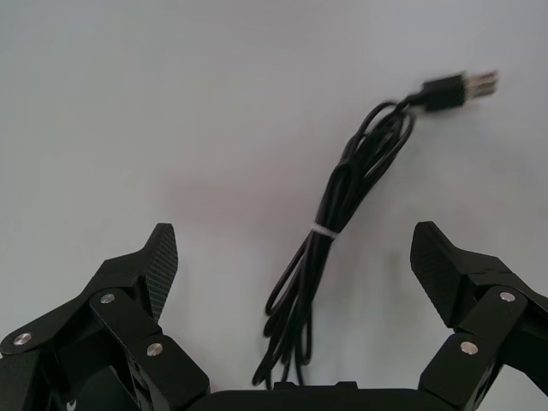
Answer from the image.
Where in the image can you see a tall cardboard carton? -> I can't find the tall cardboard carton in this picture.
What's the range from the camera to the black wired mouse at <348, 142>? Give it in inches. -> I'd need a view that shows the black wired mouse, and this one doesn't.
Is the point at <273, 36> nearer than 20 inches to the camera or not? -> Yep.
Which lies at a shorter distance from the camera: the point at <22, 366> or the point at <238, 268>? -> The point at <22, 366>.
